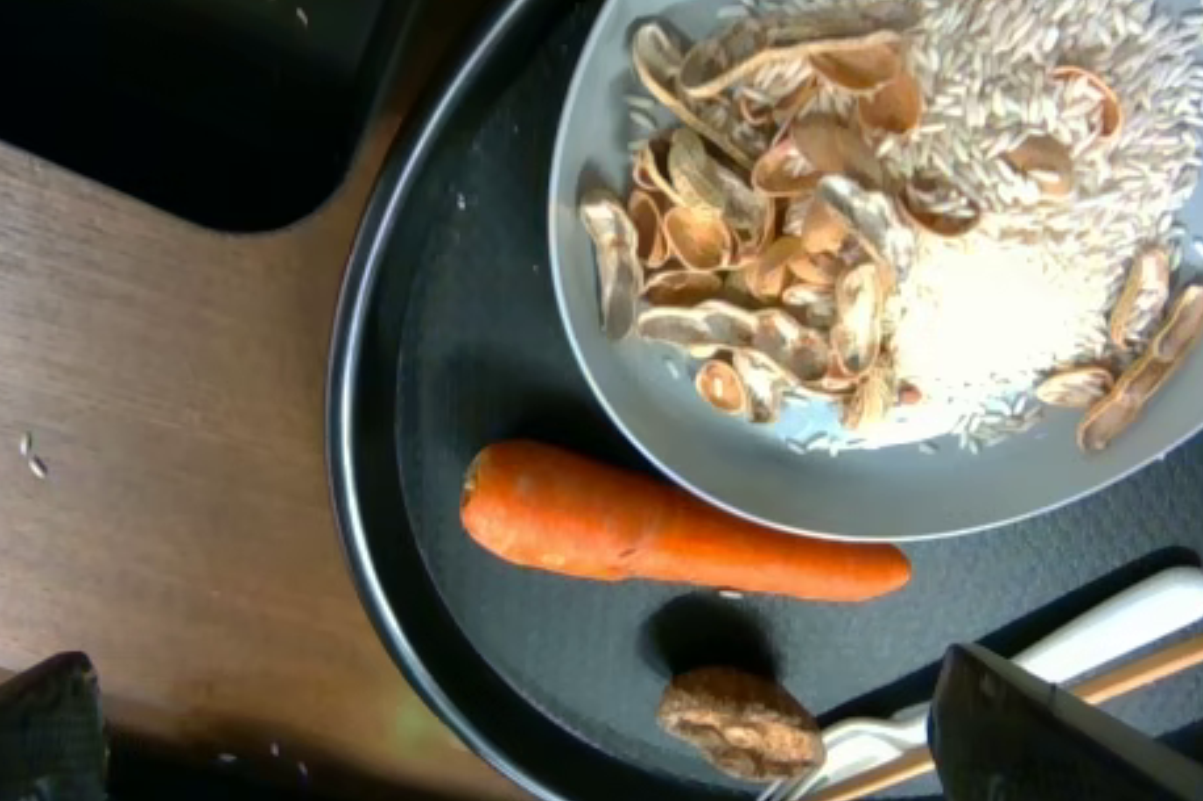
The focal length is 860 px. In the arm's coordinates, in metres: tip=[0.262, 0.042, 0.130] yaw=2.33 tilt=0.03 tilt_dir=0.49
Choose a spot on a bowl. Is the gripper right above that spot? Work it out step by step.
Bowl: pixel (910, 492)
Where the gripper would land: (528, 275)
Error right in the image ≈ 0.105 m
Error up in the image ≈ -0.057 m
Image right, in the arm's axes = (cos(yaw), sin(yaw)) = (cos(2.33), sin(2.33)) = (-0.688, 0.725)
Image up, in the arm's axes = (-sin(yaw), cos(yaw)) = (-0.725, -0.688)
Move = error right * image right + error up * image up = 0.105 * (-0.688, 0.725) + (-0.057) * (-0.725, -0.688) = (-0.031, 0.115) m
Target = tip + move = (0.262, 0.042) + (-0.031, 0.115) = (0.231, 0.157) m
Length of the move = sqrt((-0.031)^2 + 0.115^2) = 0.119 m
Lined up (within 0.02 m)? 0.119 >= 0.02, so no
